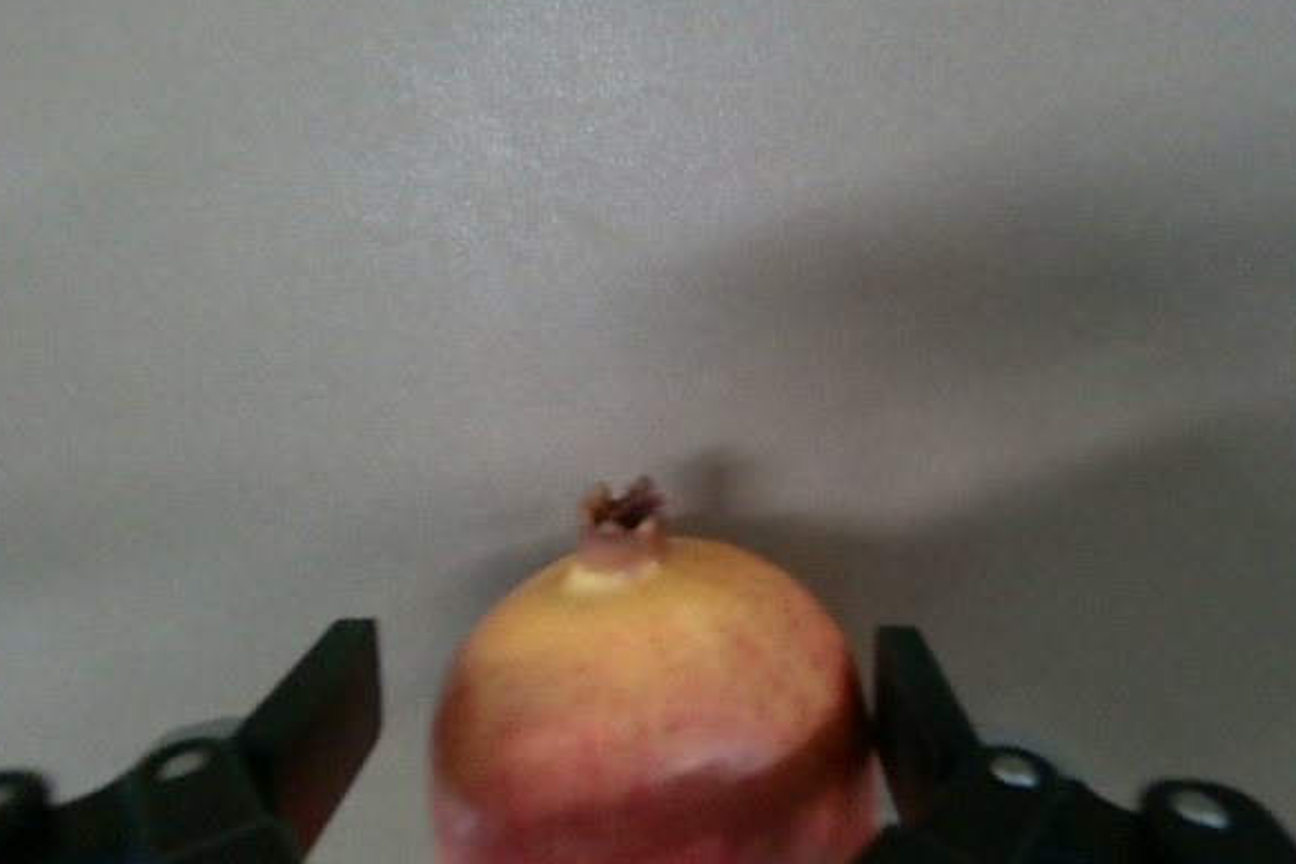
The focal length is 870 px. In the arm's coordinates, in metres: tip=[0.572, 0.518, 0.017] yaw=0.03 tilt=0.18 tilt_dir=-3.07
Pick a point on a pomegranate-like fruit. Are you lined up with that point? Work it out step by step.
Pomegranate-like fruit: at (651, 707)
Spot straight below the gripper: (632, 646)
Gap right in the image ≈ 0.012 m
Gap up in the image ≈ 0.010 m, ignoring height (the point only appears below the landing spot because of the viewpoint)
Image right, in the arm's axes = (cos(yaw), sin(yaw)) = (cos(0.03), sin(0.03)) = (1.000, 0.030)
Image up, in the arm's axes = (-sin(yaw), cos(yaw)) = (-0.030, 1.000)
Move = gap right * image right + gap up * image up = 0.012 * (1.000, 0.030) + 0.010 * (-0.030, 1.000) = (0.012, 0.010) m
New position = tip + move = (0.572, 0.518) + (0.012, 0.010) = (0.584, 0.528) m
Distance to move = sqrt(0.012^2 + 0.010^2) = 0.016 m
Lined up (within 0.02 m)? 0.016 < 0.02, so yes
